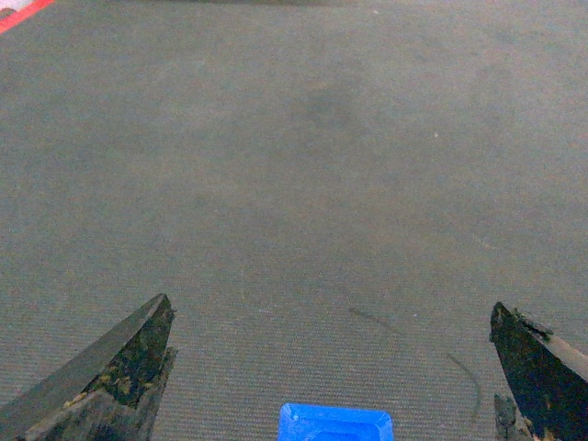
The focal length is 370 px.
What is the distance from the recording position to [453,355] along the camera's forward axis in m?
0.244

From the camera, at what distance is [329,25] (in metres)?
0.671

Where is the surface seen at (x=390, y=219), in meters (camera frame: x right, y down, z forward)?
(0.079, -0.010, 0.330)

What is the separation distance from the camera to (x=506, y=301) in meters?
0.274

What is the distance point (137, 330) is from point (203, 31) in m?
0.672

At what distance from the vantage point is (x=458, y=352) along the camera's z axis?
0.245 metres

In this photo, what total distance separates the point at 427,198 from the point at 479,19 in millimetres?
581

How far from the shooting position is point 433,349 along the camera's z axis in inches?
9.68

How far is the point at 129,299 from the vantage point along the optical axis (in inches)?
10.56

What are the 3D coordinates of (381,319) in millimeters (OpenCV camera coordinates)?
(56, 62, 260)

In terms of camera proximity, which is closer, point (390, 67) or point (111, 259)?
point (111, 259)

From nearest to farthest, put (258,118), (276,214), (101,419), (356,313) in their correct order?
(101,419) → (356,313) → (276,214) → (258,118)

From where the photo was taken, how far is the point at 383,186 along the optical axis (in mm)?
361

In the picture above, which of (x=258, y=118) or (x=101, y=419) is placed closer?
(x=101, y=419)

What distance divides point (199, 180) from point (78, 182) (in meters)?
0.116

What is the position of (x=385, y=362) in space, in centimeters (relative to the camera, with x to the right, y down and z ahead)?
(5.4, 8.5, 23.9)

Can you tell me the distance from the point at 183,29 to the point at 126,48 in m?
0.109

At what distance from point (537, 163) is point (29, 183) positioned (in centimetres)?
51.4

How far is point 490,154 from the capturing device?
1.330ft

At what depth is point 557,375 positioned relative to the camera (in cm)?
7.6

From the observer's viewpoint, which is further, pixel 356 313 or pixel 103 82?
pixel 103 82

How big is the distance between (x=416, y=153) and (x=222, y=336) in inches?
11.01

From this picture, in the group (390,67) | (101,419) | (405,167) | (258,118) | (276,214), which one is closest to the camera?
(101,419)
